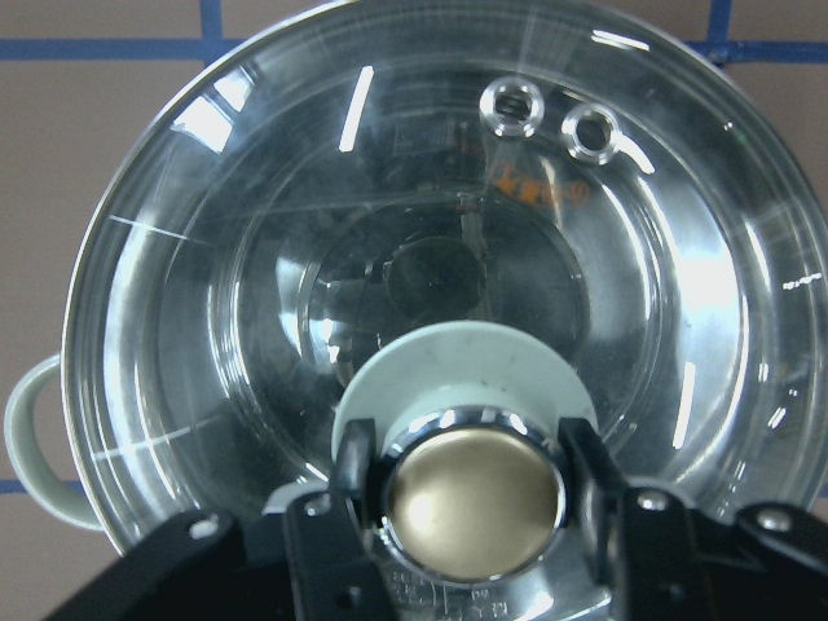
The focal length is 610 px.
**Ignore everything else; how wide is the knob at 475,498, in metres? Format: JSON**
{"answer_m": 0.04}

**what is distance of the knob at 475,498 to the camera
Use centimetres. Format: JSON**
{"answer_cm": 13}

